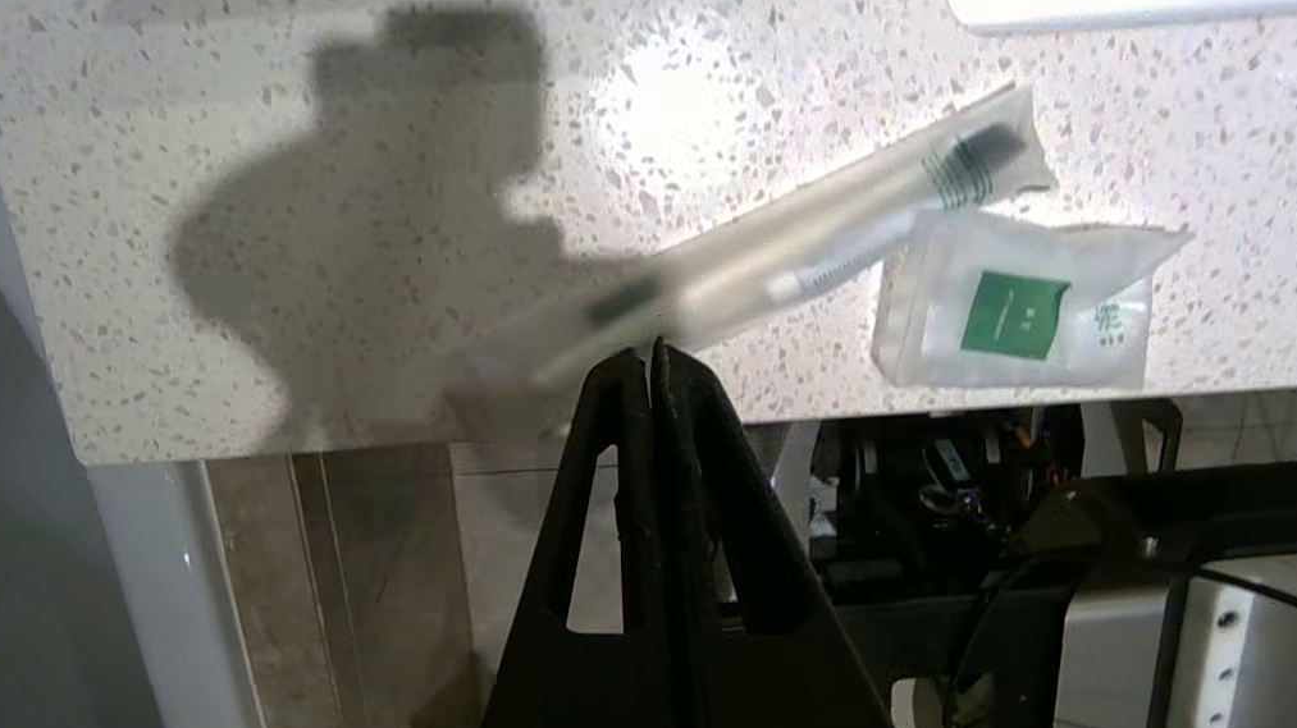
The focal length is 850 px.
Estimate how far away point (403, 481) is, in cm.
90.1
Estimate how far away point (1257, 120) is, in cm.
27.8
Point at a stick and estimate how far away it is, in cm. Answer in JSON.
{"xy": [821, 234], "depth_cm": 28.3}
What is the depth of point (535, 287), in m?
0.29
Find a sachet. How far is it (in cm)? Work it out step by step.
Pixel: (1019, 312)
Edge pixels: (881, 291), (1151, 319)
Apparent size = sqrt((1151 - 881)^2 + (319 - 291)^2) = 271 px
Real size ≈ 8.8 cm
Depth = focal length * real size / apparent size = 850 * 8.8 / 271 = 27.6 cm
